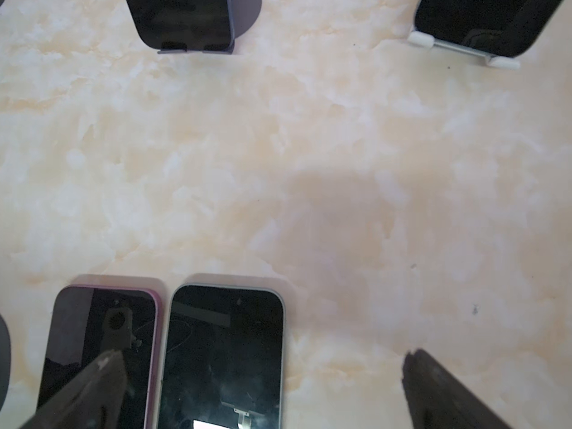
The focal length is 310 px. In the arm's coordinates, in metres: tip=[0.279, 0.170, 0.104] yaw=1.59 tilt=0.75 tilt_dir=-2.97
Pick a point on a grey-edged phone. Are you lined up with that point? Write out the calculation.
Grey-edged phone: pixel (219, 410)
Spot straight below the gripper: (277, 330)
Gap right in the picture: about -0.034 m
Gap up in the picture: about -0.040 m
Picture right, in the arm's axes = (cos(yaw), sin(yaw)) = (cos(1.59), sin(1.59)) = (-0.019, 1.000)
Picture up, in the arm's axes = (-sin(yaw), cos(yaw)) = (-1.000, -0.019)
Move = gap right * picture right + gap up * picture up = -0.034 * (-0.019, 1.000) + (-0.040) * (-1.000, -0.019) = (0.041, -0.033) m
Goal = tip + move = (0.279, 0.170) + (0.041, -0.033) = (0.320, 0.137) m
Length of the move = sqrt(0.041^2 + (-0.033)^2) = 0.053 m
Lined up (within 0.02 m)? 0.053 >= 0.02, so no
